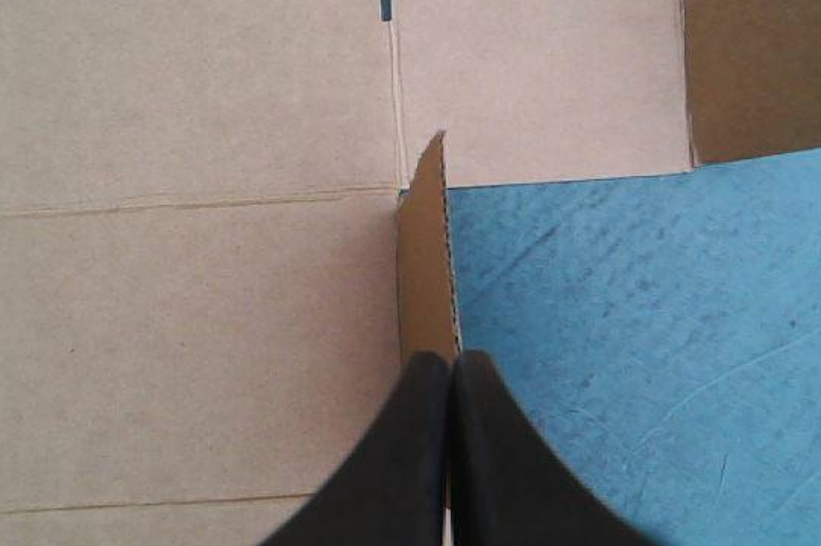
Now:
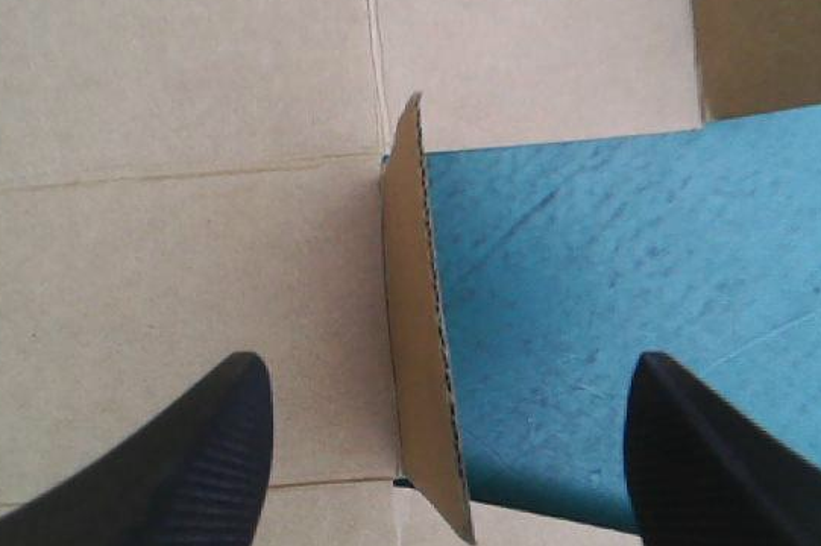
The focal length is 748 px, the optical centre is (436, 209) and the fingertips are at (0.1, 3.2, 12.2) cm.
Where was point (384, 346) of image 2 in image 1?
[395, 367]
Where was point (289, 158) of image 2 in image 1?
[313, 190]
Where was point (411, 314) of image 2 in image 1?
[426, 329]
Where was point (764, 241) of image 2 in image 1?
[745, 277]
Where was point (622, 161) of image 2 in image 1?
[618, 200]
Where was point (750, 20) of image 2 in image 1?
[736, 73]
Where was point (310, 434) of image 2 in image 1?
[325, 447]
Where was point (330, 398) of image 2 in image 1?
[344, 414]
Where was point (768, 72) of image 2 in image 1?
[751, 121]
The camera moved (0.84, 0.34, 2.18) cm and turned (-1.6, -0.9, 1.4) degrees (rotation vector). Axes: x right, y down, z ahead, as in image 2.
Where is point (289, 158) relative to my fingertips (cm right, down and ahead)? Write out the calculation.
In image 1: (313, 190)
Lens distortion: small
Corrected for the turn = (313, 190) rotated by (1.6, 0.9, -1.4) degrees = (324, 172)
Shift in x = 324 - 289 = 35 px
Pixels from centre = 324 - 436 = -112 px
Depth = (focal length * move right - pixels from centre * move ahead) / shift = (748 * 0.84 - (-112) * 2.18) / 35 = (628.32 - (-244.16)) / 35 = 872.48 / 35 = 24.9 cm
Right of the camera = (x - centre x) * depth / focal length = (289 - 436) * 24.9 / 748 = -4.9 cm
Down from the camera = (y - centre y) * depth / focal length = (158 - 209) * 24.9 / 748 = -1.7 cm
Offset = (right, down, depth) - fingertips = (-4.9, -1.7, 24.9) - (0.1, 3.2, 12.2) = (-5.0, -4.9, 12.7) cm
Would the fingertips close on that exact spot? no
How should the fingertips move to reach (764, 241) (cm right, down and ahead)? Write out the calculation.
In image 1: (745, 277)
Lens distortion: small
Corrected for the turn = (745, 277) rotated by (1.6, 0.9, -1.4) degrees = (760, 249)
Shift in y = 249 - 241 = 8 px, too small to triangulate
Depth: about 23.9 cm
Right of the camera = (x - centre x) * depth / focal length = (764 - 436) * 23.9 / 748 = 10.5 cm
Down from the camera = (y - centre y) * depth / focal length = (241 - 209) * 23.9 / 748 = 1.0 cm
Offset = (right, down, depth) - fingertips = (10.5, 1.0, 23.9) - (0.1, 3.2, 12.2) = (10.4, -2.2, 11.7) cm
Would the fingertips close on that exact spot? no
